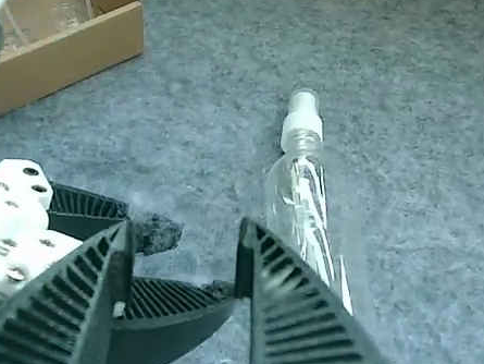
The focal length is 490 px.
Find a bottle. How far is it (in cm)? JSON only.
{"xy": [297, 211], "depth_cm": 25.7}
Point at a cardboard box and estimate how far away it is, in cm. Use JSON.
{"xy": [26, 73], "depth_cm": 28.6}
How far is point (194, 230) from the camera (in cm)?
25.1
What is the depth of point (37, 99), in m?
0.309
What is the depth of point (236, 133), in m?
0.291
